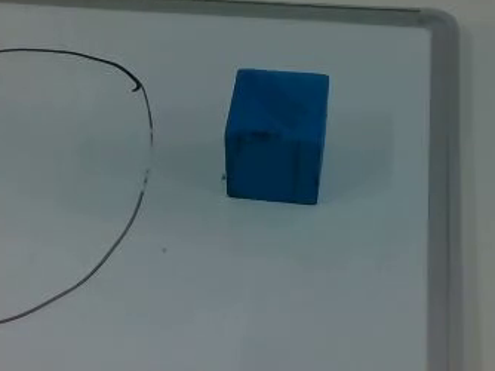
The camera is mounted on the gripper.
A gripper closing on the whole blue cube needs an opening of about 4.9 cm.
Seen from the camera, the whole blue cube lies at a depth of 44.2 cm.
